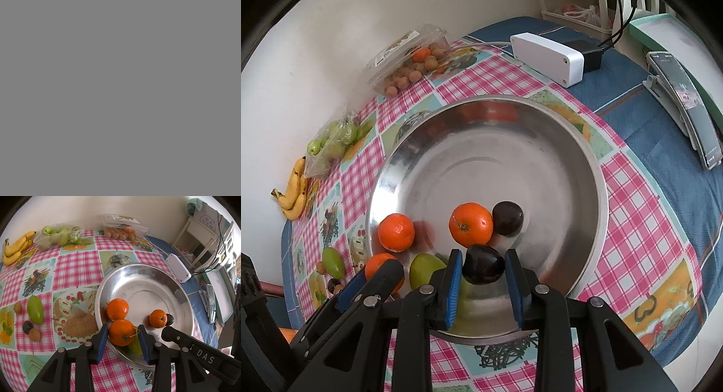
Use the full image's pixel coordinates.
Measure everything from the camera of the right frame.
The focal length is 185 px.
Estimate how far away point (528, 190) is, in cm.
16.0
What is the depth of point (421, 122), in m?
0.187
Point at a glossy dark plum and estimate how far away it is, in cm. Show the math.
Location: (483, 264)
Endpoints: (479, 285), (488, 245)
Apparent size = √((488 - 479)² + (285 - 245)²) = 41 px
True size ≈ 2.7 cm
Depth = focal length × true size / apparent size = 185 × 2.7 / 41 = 12.2 cm
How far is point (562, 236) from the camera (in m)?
0.137
